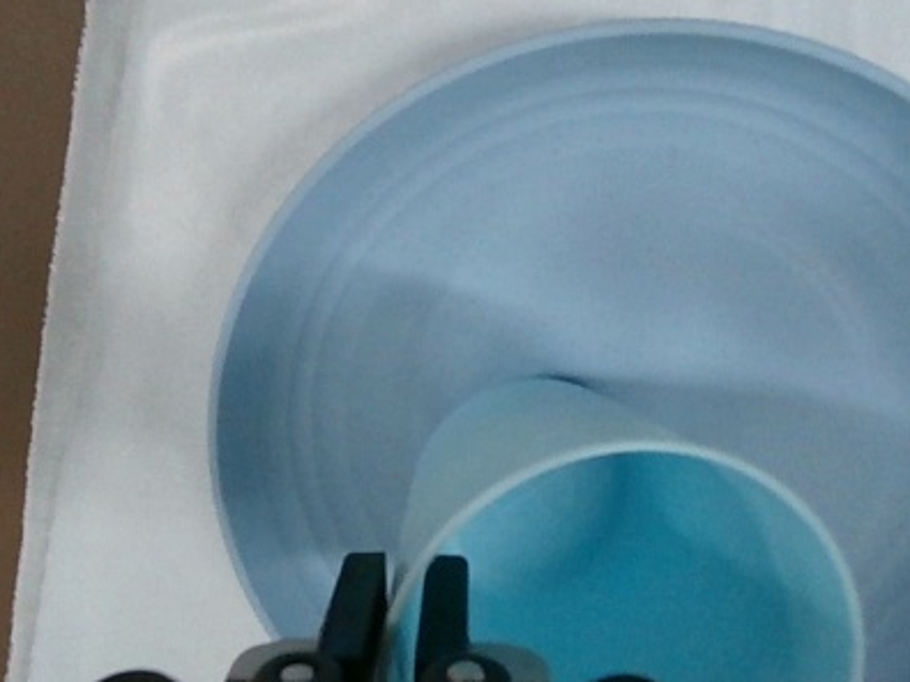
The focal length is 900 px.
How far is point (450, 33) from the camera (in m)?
0.201
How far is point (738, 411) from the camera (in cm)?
21.4
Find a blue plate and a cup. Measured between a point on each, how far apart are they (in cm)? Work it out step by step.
Blue plate: at (715, 224), depth ≈ 20.3 cm
Cup: at (623, 547), depth ≈ 20.5 cm
Gap across the image ≈ 7.7 cm
Depth gap = 20.5 - 20.3 = 0.2 cm
Total distance = sqrt(gap across the image^2 + depth gap^2) = sqrt(7.7^2 + 0.2^2) = 7.7 cm
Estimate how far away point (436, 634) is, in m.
0.132
